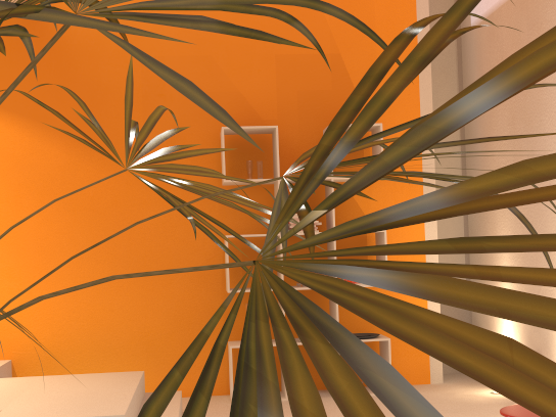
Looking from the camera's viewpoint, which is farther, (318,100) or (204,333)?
(318,100)

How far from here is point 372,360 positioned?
776 mm

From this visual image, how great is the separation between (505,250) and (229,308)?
6.18 metres

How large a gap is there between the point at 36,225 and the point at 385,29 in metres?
3.08

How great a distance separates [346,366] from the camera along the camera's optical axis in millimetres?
752

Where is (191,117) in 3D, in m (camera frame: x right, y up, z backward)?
(-0.66, 0.70, -6.97)

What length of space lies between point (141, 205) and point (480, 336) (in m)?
6.28

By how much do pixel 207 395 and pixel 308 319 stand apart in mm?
114

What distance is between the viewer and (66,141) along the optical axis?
22.6ft

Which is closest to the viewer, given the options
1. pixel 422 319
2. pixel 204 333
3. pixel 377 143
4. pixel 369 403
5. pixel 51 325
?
pixel 369 403

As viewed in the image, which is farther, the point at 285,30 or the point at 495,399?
the point at 285,30

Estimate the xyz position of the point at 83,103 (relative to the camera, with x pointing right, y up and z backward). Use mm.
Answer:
(-544, 292, -2556)

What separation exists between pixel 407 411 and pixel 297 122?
20.9ft

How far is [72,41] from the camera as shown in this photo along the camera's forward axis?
691cm

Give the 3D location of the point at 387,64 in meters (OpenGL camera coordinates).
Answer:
(0.13, 0.17, -1.08)

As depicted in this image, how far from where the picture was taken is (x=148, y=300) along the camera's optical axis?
6872 millimetres

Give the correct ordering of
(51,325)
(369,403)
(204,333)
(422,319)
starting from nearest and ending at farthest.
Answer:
(369,403), (422,319), (204,333), (51,325)

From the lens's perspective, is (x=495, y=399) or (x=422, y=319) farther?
(x=495, y=399)

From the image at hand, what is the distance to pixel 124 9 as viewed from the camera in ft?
4.40

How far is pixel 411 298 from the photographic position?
7.05 metres

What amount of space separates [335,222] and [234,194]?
436cm

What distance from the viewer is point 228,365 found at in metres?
6.90

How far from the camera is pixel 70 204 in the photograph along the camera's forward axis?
6.85 meters
